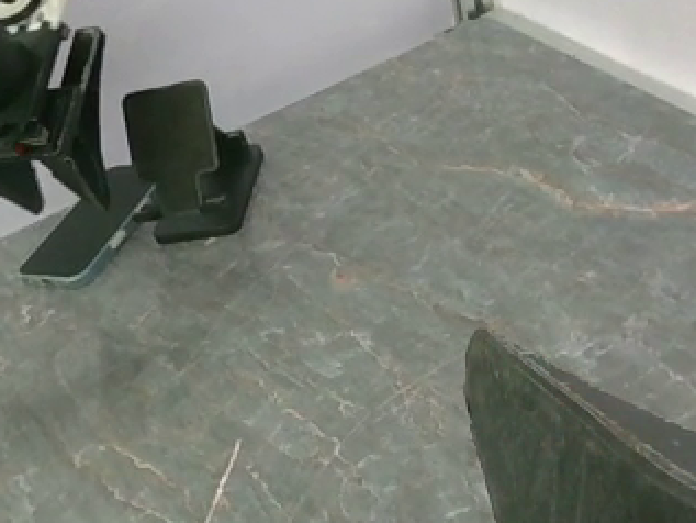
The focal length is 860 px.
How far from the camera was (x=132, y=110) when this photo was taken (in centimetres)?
61.4

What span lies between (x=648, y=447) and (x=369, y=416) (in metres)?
0.375

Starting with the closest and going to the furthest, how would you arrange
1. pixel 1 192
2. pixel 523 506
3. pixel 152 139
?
pixel 523 506 < pixel 1 192 < pixel 152 139

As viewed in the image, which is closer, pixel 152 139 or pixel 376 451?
pixel 376 451

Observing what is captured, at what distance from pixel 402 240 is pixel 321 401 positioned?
14.0cm

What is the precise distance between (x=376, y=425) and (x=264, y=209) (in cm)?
23.7

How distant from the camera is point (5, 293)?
0.651 m

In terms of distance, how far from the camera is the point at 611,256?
520 millimetres

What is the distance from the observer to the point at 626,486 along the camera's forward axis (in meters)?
0.096

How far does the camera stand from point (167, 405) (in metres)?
0.510

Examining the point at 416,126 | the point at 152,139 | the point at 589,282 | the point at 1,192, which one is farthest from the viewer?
the point at 416,126

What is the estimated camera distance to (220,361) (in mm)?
529

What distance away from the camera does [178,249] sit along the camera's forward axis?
25.09 inches

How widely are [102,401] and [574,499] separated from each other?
460 mm

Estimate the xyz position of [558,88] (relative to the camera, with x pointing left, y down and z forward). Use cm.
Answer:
(-15.9, -13.2, 67.7)

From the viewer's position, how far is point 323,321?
0.536m

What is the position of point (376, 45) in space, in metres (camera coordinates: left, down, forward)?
(-0.027, -0.218, 0.868)

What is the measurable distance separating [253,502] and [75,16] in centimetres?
48.8

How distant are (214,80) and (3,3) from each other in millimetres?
310

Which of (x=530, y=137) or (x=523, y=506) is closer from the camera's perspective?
(x=523, y=506)

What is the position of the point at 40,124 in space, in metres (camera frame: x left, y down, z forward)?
(0.186, -0.083, 0.500)

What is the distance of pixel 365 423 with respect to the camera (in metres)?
0.465

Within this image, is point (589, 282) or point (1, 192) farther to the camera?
point (1, 192)
